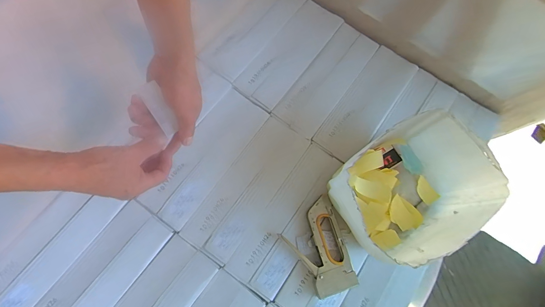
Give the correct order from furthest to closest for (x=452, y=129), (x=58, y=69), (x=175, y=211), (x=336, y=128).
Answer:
1. (x=336, y=128)
2. (x=175, y=211)
3. (x=452, y=129)
4. (x=58, y=69)

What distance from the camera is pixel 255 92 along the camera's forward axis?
657 mm

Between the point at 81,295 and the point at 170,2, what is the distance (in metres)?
0.512

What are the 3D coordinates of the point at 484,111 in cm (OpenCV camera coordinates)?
(50.6, -10.0, 68.9)

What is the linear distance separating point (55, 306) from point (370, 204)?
1.952ft

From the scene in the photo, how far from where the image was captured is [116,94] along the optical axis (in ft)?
1.586

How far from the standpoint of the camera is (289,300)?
1.787ft

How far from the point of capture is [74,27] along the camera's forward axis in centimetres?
39.4

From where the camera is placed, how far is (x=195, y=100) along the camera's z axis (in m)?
0.403

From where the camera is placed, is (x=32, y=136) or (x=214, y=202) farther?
(x=214, y=202)

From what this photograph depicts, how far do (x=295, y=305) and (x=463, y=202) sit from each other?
37.5cm

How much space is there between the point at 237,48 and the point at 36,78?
417 millimetres

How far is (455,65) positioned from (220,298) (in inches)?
27.63

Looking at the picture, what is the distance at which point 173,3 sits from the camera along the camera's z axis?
13.57 inches

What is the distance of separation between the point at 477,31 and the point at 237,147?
0.529m

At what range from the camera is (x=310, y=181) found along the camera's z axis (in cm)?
60.9

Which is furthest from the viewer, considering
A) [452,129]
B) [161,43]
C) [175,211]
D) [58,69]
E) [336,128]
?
[336,128]

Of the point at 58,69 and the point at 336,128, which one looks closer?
the point at 58,69

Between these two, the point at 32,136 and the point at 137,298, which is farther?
the point at 137,298

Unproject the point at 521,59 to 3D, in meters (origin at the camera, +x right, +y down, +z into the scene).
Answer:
(0.495, -0.186, 0.573)

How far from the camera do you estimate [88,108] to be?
456mm

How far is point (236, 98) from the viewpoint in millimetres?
653

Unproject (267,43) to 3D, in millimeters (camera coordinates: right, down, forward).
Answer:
(-11, -265, 698)
